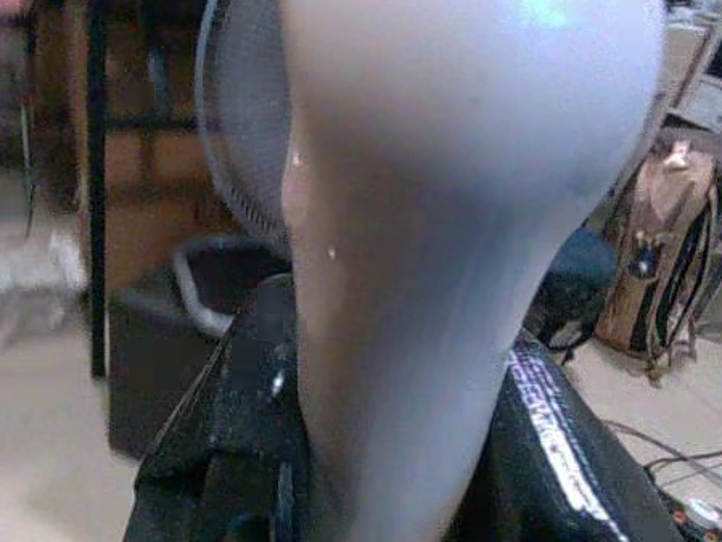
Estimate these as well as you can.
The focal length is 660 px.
How far away from the viewer does the spot at column 95, row 222 sit? Answer in cm. Return JSON. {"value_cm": 94.1}
The spot at column 139, row 63 farther than the spot at column 185, row 443 by? Answer in cm. Return JSON. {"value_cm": 84.3}
depth from camera for the spot at column 362, row 348
Answer in cm. Return JSON. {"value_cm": 5.6}
For this image, determine the depth of the spot at column 237, row 365. Answer in cm. Return JSON. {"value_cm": 6.7}
